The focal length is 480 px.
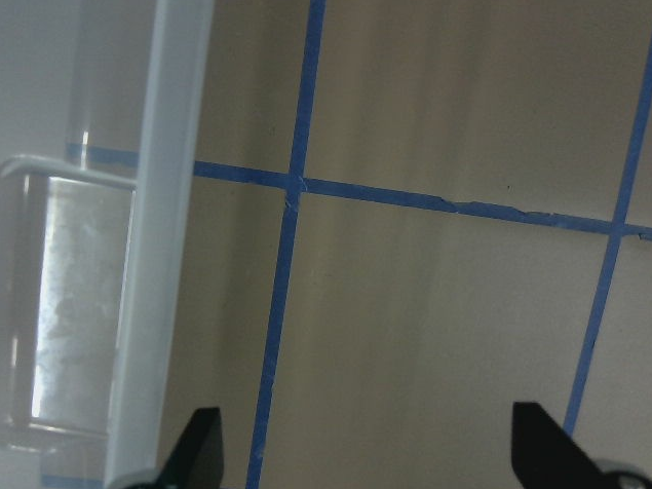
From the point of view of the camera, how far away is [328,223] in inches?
13.04

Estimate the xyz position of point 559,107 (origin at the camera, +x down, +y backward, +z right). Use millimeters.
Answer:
(-95, -329, 161)

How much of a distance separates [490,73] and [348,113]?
0.100m

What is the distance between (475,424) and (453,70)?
26.2cm

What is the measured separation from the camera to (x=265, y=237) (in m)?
0.330

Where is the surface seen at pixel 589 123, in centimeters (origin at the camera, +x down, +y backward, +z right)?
(-8.5, -33.3, 18.5)

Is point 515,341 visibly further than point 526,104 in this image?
Yes

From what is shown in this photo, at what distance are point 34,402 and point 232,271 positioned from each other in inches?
6.66

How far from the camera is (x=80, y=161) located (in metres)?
0.311

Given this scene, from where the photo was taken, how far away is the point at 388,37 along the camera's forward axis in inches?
12.30

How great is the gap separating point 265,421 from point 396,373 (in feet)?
0.340

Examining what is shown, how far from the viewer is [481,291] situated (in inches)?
13.73

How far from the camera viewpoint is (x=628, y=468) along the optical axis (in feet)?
1.268

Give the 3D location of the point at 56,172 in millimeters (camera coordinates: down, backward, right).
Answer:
(-47, -311, -175)

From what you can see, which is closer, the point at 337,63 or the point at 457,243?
the point at 337,63

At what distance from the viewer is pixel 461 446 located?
14.57 inches

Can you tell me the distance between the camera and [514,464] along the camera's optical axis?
0.144 meters

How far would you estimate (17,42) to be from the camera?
296 mm

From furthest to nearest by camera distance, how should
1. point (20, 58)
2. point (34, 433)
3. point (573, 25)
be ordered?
point (34, 433) > point (573, 25) > point (20, 58)

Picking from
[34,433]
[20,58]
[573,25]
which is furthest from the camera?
[34,433]

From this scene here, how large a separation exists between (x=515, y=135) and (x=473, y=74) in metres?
0.051

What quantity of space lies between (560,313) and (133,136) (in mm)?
327

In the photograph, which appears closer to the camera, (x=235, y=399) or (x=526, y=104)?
(x=526, y=104)
